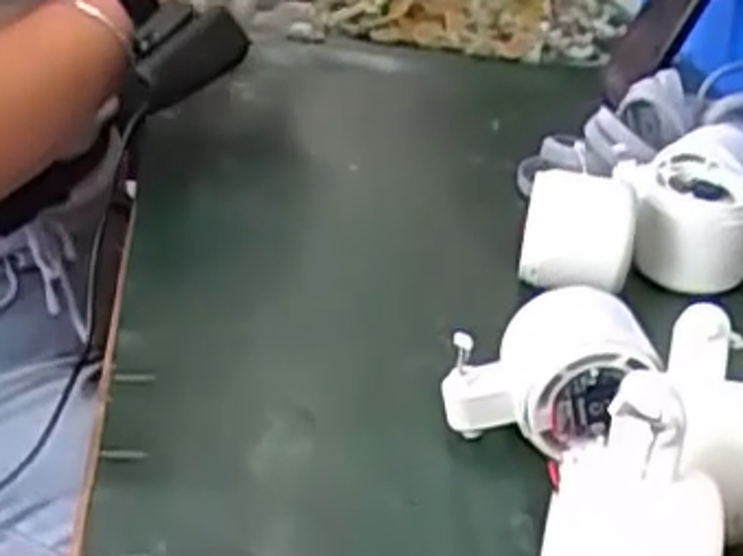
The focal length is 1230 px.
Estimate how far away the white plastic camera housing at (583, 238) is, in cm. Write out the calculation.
Edge pixels: (558, 169), (558, 288)
Real size ≈ 6.1 cm
Apparent size = 288 − 169 = 119 px
Depth = focal length × real size ÷ apparent size = 1230 × 6.1 ÷ 119 = 63.1 cm
